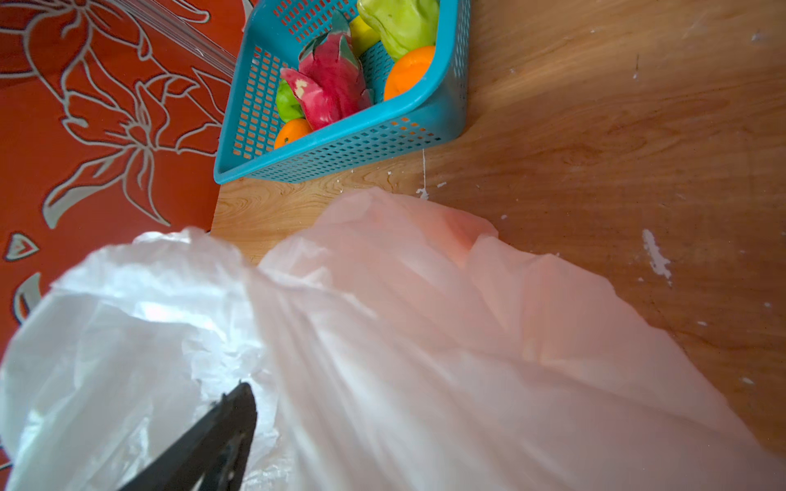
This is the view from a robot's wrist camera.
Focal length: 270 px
**If the robot picked up the teal basket @ column 399, row 128, which way would it have to carry it in the image to reach the white plastic bag @ column 555, row 399, down or up?**
down

**To get the white plastic bag @ column 555, row 399 onto the orange fruit @ column 410, row 67, is the required image direction down or up?**
up

**To place the white plastic bag @ column 555, row 399 at the orange fruit @ column 410, row 67, which direction across the image would it travel, left or right?**
left

**Would moving the gripper ahead by 4.6in leave its fingertips short of the teal basket @ column 399, row 128? (Y/N)**
Y

**The teal basket @ column 399, row 128 stays put; if you carried the white plastic bag @ column 555, row 399 there, would you move it right or left across the image?**
left

**To end up at the white plastic bag @ column 555, row 399, does the orange fruit @ column 410, row 67 have to move farther from the camera or closer to it?**
closer

